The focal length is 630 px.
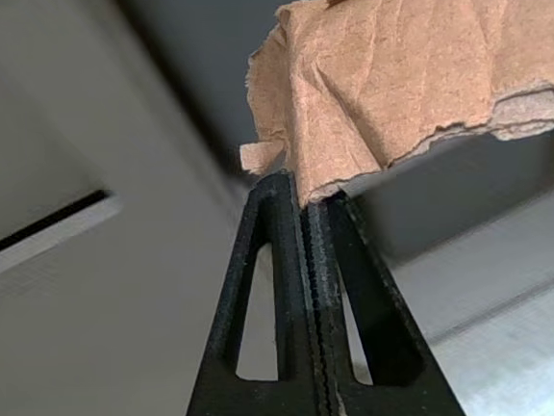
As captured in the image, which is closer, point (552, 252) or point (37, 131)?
point (37, 131)

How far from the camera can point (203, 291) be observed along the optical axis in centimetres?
48.9

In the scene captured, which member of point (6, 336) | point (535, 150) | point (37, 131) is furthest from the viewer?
point (535, 150)

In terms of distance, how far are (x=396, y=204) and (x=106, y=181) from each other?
46.9 cm

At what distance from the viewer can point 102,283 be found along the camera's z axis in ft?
1.413

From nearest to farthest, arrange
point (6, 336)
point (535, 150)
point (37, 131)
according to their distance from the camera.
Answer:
point (37, 131), point (6, 336), point (535, 150)

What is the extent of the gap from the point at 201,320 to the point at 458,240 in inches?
20.09

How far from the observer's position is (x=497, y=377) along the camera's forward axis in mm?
846

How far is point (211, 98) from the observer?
14.35 inches

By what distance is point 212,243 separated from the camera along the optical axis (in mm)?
443

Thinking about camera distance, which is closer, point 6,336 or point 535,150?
point 6,336

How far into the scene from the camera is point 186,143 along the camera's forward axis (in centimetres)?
36.9

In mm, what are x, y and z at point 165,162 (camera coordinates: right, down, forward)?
(-66, -27, 367)

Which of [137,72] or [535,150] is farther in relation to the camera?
[535,150]

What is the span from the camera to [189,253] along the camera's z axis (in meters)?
0.441

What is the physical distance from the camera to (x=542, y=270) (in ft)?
2.833

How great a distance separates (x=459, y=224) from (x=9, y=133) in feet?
2.270

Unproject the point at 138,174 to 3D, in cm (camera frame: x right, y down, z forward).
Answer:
(-8.2, -1.9, 36.5)

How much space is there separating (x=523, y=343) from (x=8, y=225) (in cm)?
71.9

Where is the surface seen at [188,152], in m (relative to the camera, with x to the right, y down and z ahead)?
(-0.053, -0.033, 0.374)

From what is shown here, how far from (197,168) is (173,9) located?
109 millimetres

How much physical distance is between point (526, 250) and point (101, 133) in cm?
71.1

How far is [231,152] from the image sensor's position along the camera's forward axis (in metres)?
0.409
